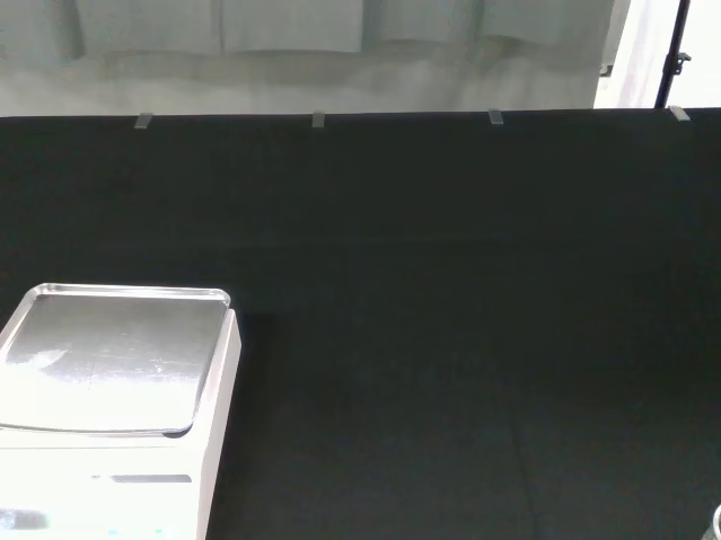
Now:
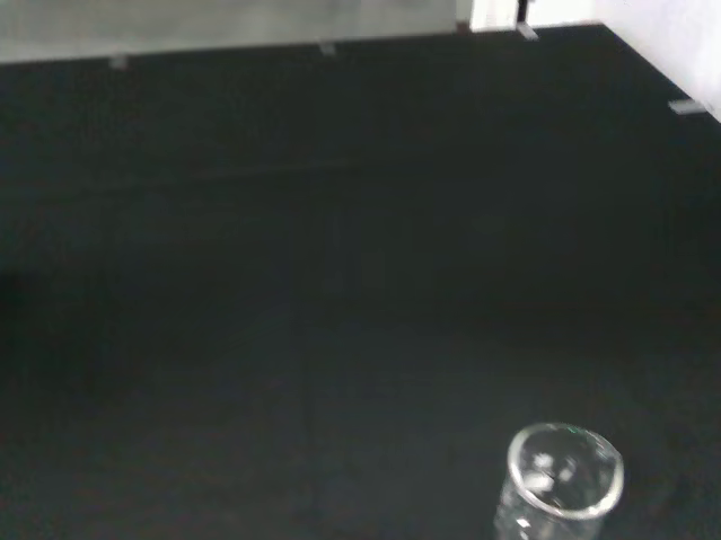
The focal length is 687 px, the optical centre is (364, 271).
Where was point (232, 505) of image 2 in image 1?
[471, 524]
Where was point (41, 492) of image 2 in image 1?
[324, 493]
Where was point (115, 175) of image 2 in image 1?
[338, 230]
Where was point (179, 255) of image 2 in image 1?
[400, 308]
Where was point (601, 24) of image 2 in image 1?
out of view
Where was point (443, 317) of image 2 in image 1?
[627, 387]
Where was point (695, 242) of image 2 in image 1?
out of view
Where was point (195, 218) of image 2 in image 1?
[408, 275]
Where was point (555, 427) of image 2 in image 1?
out of view
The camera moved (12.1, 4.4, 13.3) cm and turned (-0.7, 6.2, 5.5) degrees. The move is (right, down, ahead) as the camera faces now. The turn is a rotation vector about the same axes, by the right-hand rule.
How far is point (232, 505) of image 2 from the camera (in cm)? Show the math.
Match in image 1: (471, 524)
Lens distortion: small
Corrected for the turn = (471, 524) rotated by (0.7, -6.2, -5.5) degrees = (418, 504)
Disparity in x = 418 - 232 = 186 px
Pixels from centre = 418 - 364 = 54 px
Depth = (focal length * move right - pixels from centre * move ahead) / disparity = (687 * 12.1 - 54 * 13.3) / 186 = (8312.7 - 718.2) / 186 = 7594.5 / 186 = 40.8 cm
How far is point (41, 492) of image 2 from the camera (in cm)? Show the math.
Match in image 1: (324, 493)
Lens distortion: small
Corrected for the turn = (324, 493) rotated by (0.7, -6.2, -5.5) degrees = (270, 492)
Disparity in x = 270 - 41 = 229 px
Pixels from centre = 270 - 364 = -94 px
Depth = (focal length * move right - pixels from centre * move ahead) / disparity = (687 * 12.1 - (-94) * 13.3) / 229 = (8312.7 - (-1250.2)) / 229 = 9562.9 / 229 = 41.8 cm
